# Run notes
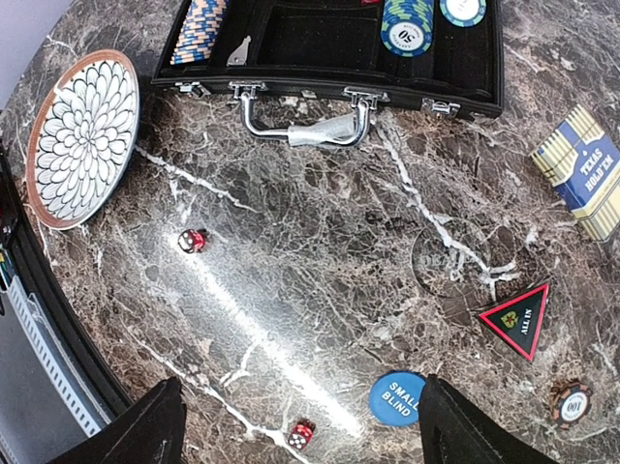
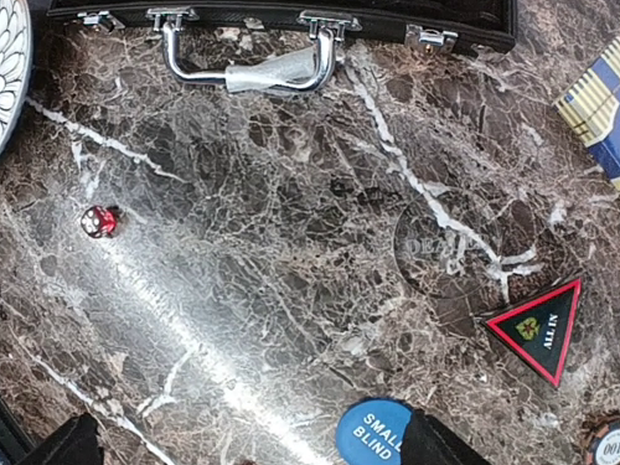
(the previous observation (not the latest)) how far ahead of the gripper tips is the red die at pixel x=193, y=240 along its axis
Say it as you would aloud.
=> one hundred seventy-five millimetres
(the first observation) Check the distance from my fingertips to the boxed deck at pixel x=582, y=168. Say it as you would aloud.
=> two hundred forty-nine millimetres
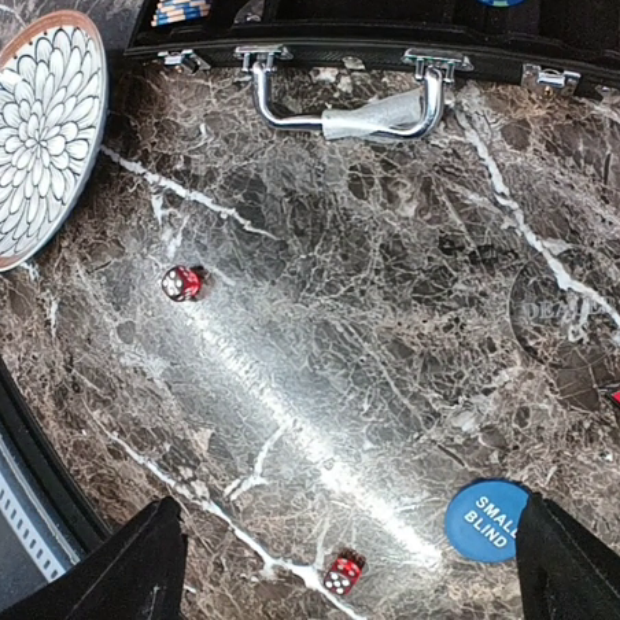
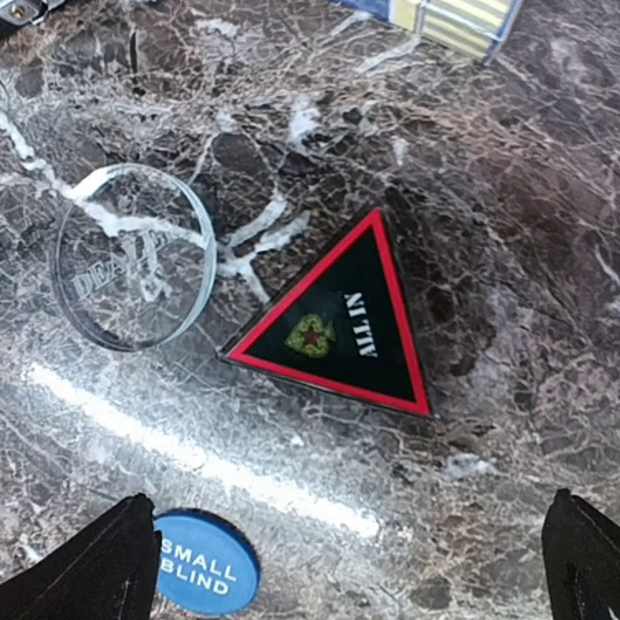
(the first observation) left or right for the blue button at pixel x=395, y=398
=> right
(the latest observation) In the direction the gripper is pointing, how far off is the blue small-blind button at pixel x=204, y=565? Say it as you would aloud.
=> twenty-eight millimetres
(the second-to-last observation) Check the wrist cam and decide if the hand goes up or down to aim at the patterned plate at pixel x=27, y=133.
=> up
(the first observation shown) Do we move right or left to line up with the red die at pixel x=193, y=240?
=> left
